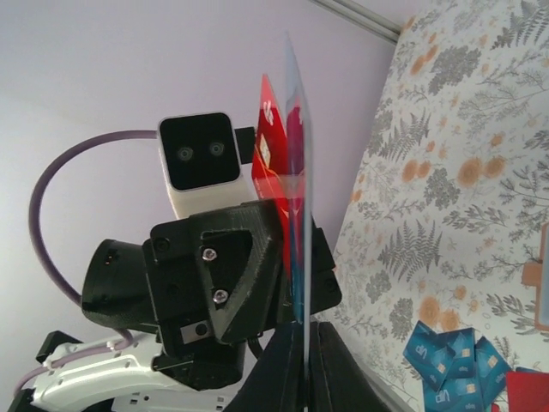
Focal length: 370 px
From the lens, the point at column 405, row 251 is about 563 mm away.
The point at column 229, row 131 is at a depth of 222 mm.
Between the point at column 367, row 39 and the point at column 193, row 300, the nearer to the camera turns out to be the point at column 193, row 300.
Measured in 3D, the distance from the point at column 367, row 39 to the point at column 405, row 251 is 546 mm.
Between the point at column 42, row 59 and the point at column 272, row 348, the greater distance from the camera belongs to the point at column 42, row 59.
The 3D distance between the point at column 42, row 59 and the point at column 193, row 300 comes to 699 mm.
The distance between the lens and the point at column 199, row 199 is 217 mm.
